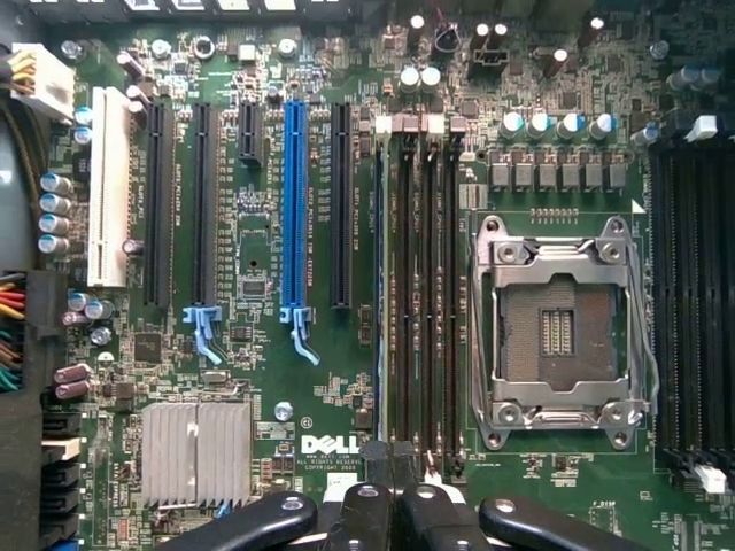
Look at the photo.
Next, the distance between the spot at (689,404) and the spot at (513,326). Use cm.
=> around 8.5cm
I want to know how far the spot at (267,413) is from the camera. Use cm.
=> around 20.1cm
Length of the straight line joining the Dell-marked motherboard at (264,247) and the spot at (314,458), in cm?
=> around 9.7cm
Say the depth of the Dell-marked motherboard at (264,247). Use cm.
=> around 20.4cm
